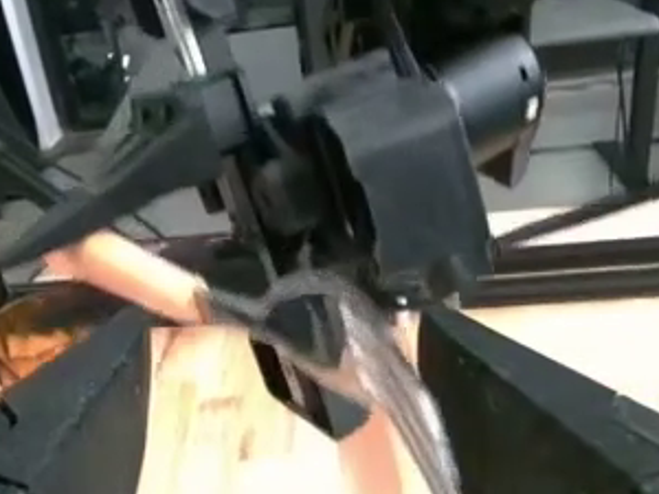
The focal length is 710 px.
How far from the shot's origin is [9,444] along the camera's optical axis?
61 mm

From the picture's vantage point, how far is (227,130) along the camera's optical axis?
0.22 meters

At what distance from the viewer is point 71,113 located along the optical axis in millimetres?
3583

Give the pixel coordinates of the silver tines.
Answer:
(403, 376)

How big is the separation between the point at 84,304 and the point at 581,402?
0.54 meters

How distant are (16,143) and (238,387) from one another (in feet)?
1.05

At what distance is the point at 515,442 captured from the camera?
0.08 metres

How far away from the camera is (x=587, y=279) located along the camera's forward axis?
70.6cm

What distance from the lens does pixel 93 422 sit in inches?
2.79

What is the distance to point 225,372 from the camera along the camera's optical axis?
0.64m

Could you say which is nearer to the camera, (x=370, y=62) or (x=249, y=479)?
(x=370, y=62)

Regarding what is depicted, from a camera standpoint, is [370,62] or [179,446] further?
[179,446]

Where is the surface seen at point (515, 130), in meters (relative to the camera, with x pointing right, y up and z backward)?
(0.071, 0.046, -0.290)

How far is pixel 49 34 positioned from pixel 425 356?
12.333ft

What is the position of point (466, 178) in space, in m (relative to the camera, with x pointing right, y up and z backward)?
(0.036, 0.019, -0.200)

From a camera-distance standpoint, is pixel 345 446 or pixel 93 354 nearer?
pixel 93 354

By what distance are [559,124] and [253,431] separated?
120.27 inches

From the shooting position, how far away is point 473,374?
9.1cm
